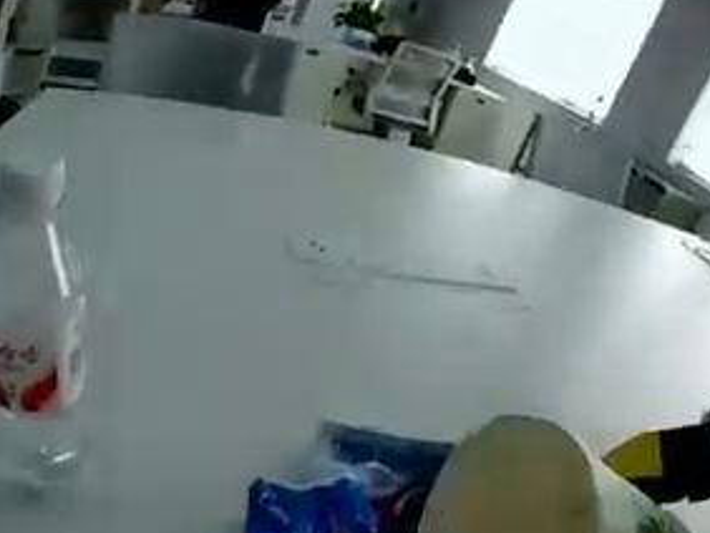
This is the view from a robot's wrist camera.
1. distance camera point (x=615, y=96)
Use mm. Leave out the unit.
3088
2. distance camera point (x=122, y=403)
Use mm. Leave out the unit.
316
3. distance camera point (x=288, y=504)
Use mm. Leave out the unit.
260
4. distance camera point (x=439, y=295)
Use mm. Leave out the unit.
571
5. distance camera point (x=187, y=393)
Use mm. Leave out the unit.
341
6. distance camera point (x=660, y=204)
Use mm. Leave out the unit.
2187
